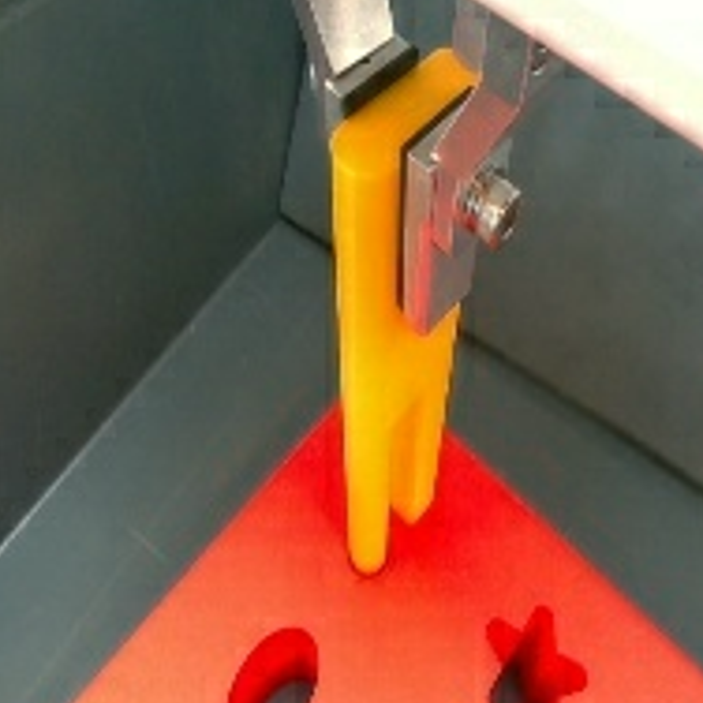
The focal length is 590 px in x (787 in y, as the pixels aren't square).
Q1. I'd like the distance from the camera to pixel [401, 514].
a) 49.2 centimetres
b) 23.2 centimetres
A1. b

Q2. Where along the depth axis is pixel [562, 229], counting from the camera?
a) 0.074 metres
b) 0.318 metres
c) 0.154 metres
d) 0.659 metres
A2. b

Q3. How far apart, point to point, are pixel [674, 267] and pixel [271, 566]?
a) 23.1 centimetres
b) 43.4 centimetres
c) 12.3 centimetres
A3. a

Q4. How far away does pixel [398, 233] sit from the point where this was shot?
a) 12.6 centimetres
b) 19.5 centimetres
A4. a

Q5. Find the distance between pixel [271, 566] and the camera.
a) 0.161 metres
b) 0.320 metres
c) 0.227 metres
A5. c

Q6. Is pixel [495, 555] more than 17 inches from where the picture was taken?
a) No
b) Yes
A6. a

